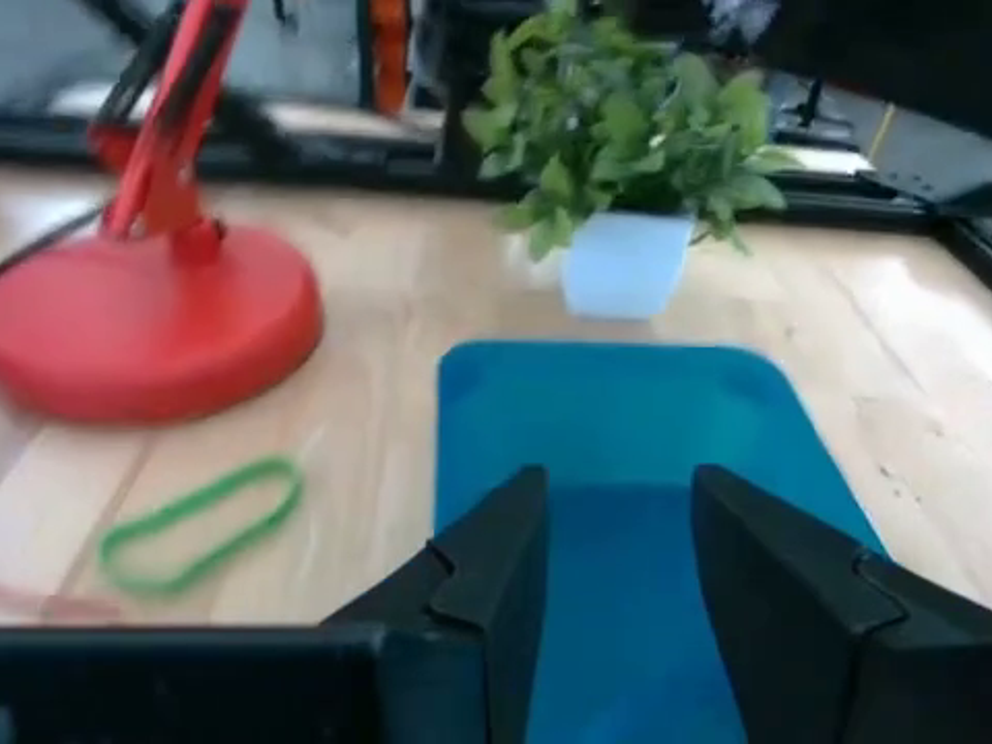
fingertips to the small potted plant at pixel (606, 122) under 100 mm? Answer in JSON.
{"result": false}
